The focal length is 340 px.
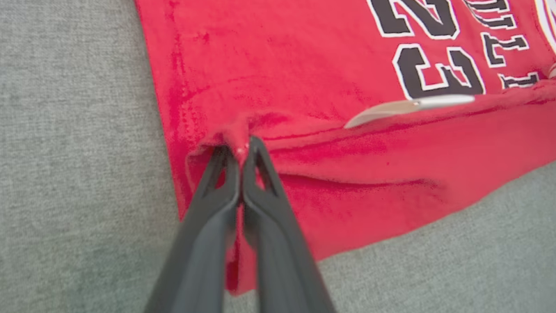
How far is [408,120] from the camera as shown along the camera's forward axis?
0.196 meters

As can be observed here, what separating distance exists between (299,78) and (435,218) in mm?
105

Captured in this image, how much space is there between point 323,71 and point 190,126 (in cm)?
7.9

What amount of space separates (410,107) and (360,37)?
4.8 cm

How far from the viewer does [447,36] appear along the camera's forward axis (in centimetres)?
23.9

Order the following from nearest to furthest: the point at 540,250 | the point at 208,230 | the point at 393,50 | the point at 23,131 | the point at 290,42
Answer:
the point at 208,230 → the point at 23,131 → the point at 290,42 → the point at 393,50 → the point at 540,250

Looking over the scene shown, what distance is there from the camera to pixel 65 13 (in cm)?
11.9

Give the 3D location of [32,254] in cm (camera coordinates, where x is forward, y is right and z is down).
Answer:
(10.0, -7.8, 3.2)

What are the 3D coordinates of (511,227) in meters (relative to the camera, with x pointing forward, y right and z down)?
(0.230, 0.142, 0.043)

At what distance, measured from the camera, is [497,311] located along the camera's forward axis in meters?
0.212

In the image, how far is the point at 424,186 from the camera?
0.640ft

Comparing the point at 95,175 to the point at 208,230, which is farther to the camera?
the point at 95,175

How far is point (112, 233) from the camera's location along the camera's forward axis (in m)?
0.113

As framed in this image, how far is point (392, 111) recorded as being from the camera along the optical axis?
179 mm

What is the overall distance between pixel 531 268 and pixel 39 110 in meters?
0.288

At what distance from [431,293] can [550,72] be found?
0.219 metres

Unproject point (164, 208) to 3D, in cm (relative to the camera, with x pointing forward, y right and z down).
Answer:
(12.3, -4.2, 1.9)

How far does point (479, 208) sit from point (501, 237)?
0.025m

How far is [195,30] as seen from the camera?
0.479 ft

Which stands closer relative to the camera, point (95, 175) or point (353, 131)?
point (95, 175)

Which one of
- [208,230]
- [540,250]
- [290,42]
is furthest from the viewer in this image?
[540,250]

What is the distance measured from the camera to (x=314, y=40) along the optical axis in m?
0.179
